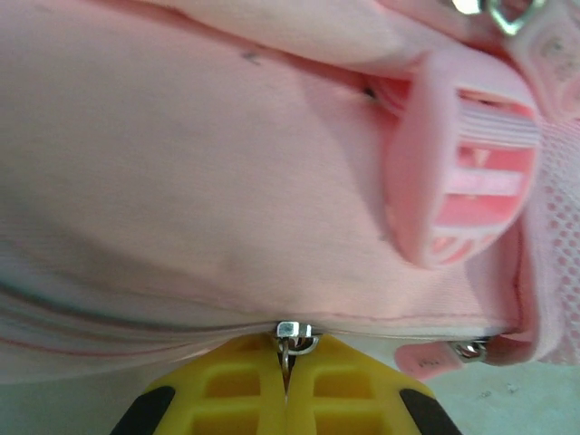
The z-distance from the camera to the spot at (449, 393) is 160 mm.
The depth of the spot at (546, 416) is 167 mm.
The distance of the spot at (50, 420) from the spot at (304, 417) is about 110 mm.
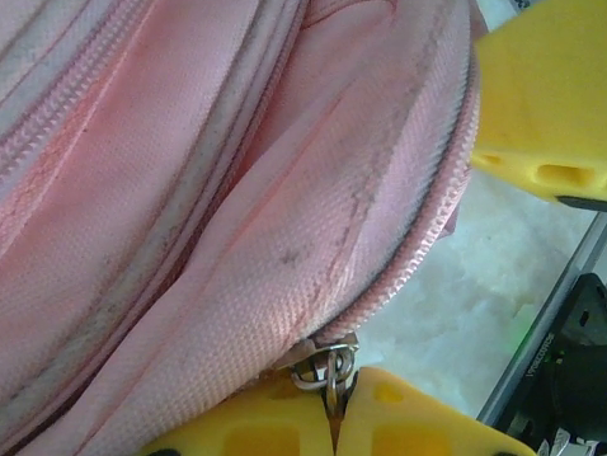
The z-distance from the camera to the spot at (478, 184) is 362 mm.
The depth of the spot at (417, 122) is 80 mm.
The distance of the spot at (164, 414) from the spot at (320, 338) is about 25 mm.
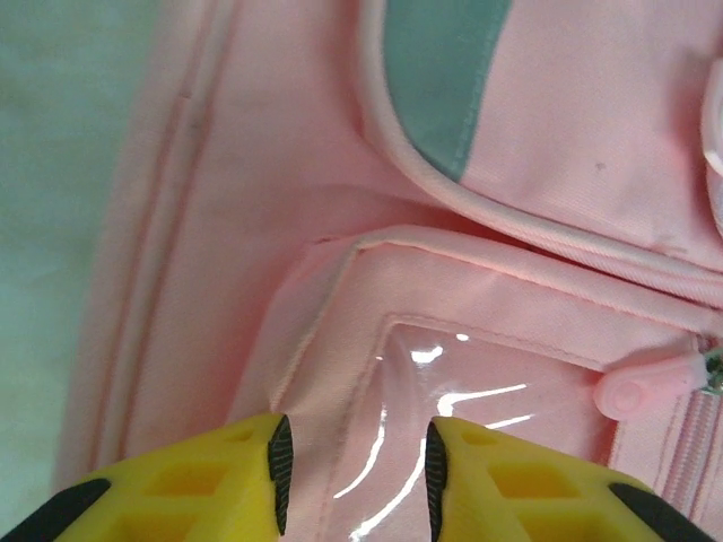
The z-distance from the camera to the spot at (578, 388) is 124 mm.
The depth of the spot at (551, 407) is 125 mm.
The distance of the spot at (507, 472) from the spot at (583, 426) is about 68 mm.
